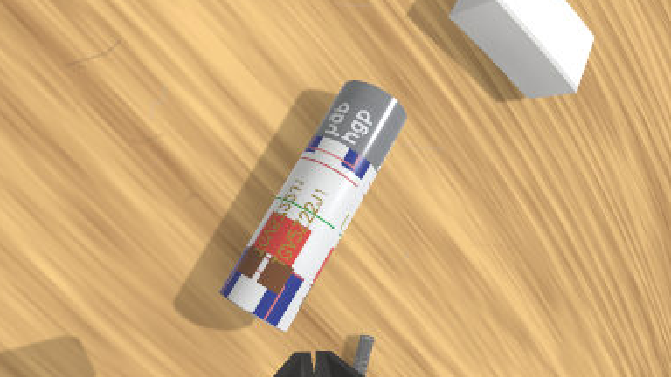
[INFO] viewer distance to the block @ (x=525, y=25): 162 millimeters
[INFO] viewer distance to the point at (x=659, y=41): 253 millimeters
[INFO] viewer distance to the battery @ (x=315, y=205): 135 millimeters
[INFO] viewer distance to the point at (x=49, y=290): 123 millimeters
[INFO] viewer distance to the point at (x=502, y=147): 193 millimeters
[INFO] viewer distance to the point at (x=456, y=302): 184 millimeters
